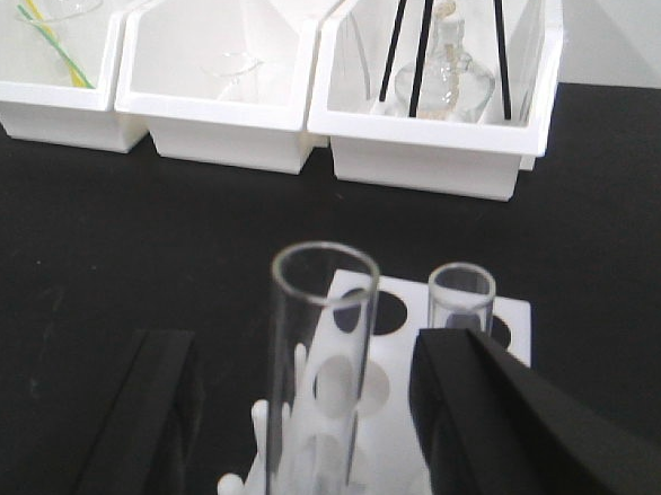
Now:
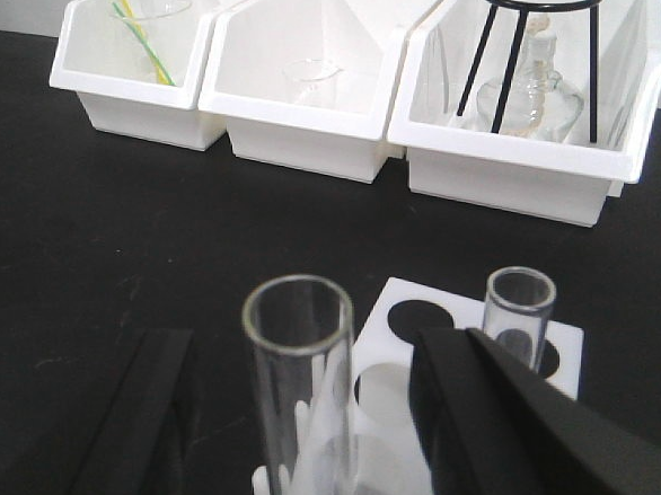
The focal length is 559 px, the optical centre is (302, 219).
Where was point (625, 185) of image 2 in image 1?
[536, 159]
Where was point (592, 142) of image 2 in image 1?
[507, 119]
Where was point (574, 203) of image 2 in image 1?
[491, 179]
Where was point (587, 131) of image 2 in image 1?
[501, 109]
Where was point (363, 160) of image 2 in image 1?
[289, 152]
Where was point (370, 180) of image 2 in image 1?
[297, 171]
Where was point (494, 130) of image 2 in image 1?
[412, 114]
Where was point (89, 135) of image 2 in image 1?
[3, 145]
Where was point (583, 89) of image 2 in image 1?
[494, 69]
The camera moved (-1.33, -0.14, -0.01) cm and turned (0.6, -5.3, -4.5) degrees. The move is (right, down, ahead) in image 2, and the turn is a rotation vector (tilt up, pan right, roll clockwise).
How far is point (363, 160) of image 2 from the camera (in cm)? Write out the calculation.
In image 1: (289, 152)
Lens distortion: small
Corrected for the turn = (289, 152) rotated by (-0.6, 5.3, 4.5) degrees = (346, 159)
Shift in x = 346 − 363 = -17 px
Pixels from centre = 346 − 302 = 44 px
Depth = (focal length × move right − pixels from centre × move ahead) ÷ shift = (559 × (-1.33) − 44 × (-0.01)) ÷ (-17) = (-743.47 − (-0.44)) ÷ (-17) = -743.03 ÷ (-17) = 43.7 cm
